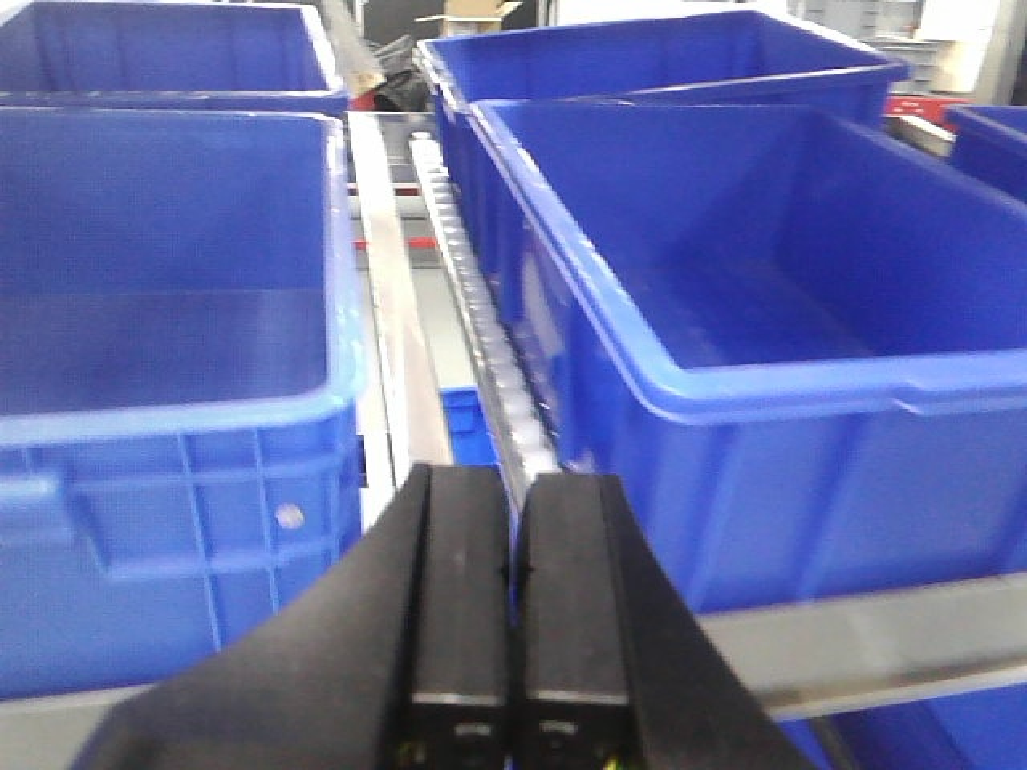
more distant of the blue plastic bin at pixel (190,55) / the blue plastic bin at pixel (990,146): the blue plastic bin at pixel (190,55)
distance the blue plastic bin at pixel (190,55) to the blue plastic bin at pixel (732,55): 74 centimeters
